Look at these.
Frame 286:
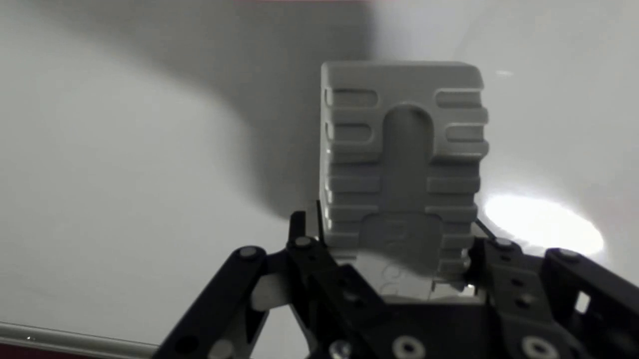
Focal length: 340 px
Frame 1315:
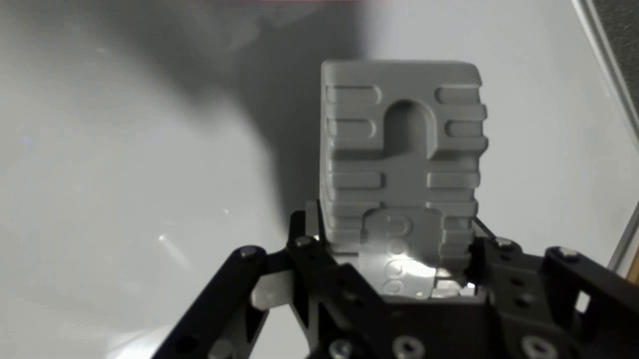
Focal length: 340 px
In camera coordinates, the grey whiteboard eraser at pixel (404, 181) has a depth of 12.3 centimetres.
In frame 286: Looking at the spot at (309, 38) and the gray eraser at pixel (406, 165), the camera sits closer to the gray eraser at pixel (406, 165).
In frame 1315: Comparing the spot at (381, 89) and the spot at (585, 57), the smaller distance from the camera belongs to the spot at (381, 89).
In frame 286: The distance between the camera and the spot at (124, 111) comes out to 22.9 centimetres.
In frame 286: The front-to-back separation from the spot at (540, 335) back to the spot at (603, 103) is 12.5 centimetres.
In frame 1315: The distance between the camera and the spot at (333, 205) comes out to 12.3 centimetres.
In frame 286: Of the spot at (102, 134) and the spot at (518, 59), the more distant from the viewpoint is the spot at (102, 134).
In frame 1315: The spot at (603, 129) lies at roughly 38.6 centimetres from the camera.
